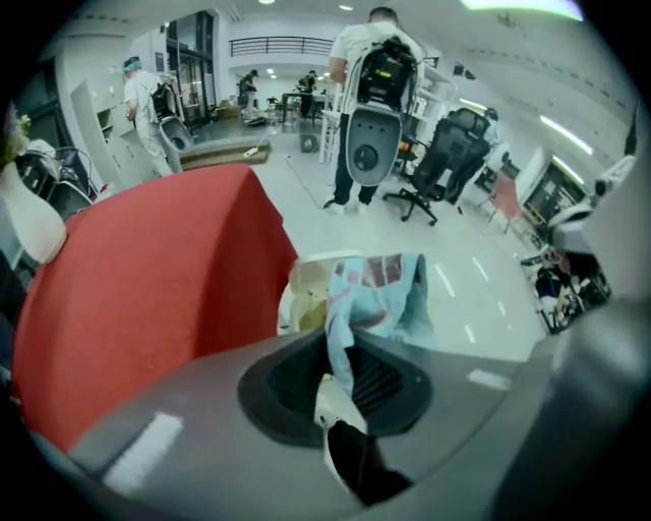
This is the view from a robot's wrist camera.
### I'm wondering how far the point seen at (304, 277) is from the point at (314, 155).
2.59 metres

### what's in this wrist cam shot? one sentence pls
A gripper holds a light blue patterned cloth-like item beside a red-covered surface, in a bright white room where several people are standing or working in the background.

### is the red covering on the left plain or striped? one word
Plain

### Range to the point at (414, 175)?
1.22 metres

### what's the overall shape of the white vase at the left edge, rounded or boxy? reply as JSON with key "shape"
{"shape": "rounded"}

